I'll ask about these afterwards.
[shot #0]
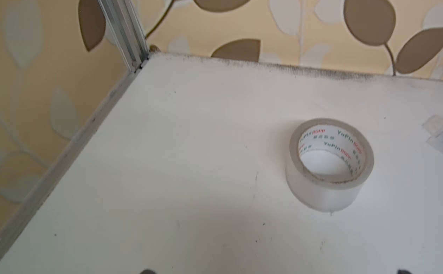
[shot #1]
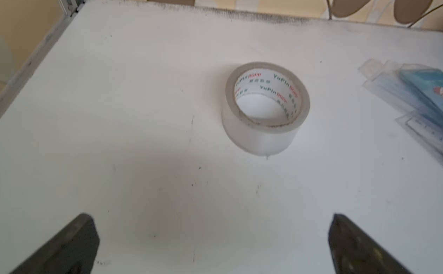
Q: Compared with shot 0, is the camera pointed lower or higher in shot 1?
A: lower
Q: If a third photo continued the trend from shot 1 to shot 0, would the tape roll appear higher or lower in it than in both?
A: lower
